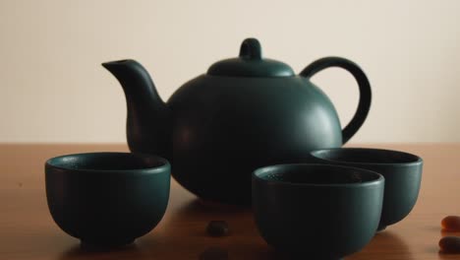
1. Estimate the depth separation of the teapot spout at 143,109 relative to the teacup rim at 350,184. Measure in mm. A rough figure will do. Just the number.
168
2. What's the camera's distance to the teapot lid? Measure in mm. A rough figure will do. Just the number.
768
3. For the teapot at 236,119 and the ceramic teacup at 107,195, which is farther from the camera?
teapot
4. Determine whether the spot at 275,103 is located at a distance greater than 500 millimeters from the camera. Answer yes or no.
yes
